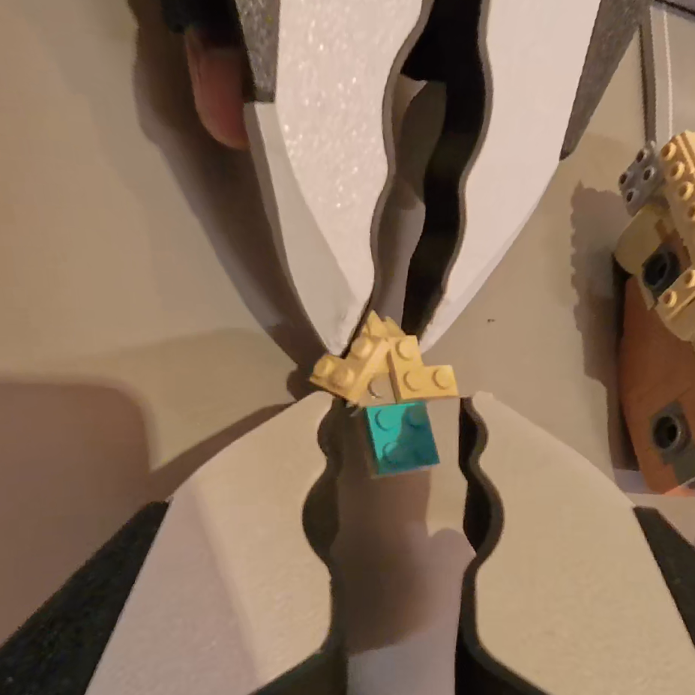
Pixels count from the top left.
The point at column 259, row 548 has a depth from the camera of 0.083 meters.
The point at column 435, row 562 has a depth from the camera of 0.161 meters.
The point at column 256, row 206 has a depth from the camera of 0.183 meters.
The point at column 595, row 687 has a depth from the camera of 0.060 meters.
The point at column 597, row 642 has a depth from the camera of 0.065 meters.
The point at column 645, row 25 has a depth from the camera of 0.245 meters.
